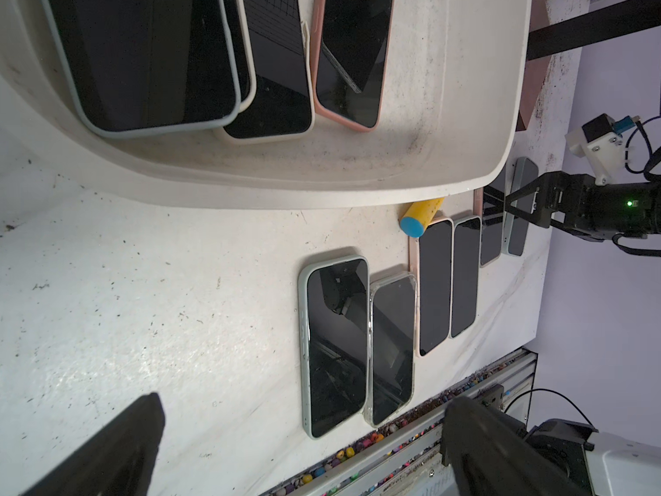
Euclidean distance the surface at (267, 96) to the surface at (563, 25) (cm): 44
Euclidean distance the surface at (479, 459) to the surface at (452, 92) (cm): 31
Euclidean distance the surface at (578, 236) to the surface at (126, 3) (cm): 54
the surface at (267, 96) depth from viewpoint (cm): 19
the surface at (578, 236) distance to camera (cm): 44
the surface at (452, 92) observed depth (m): 0.31
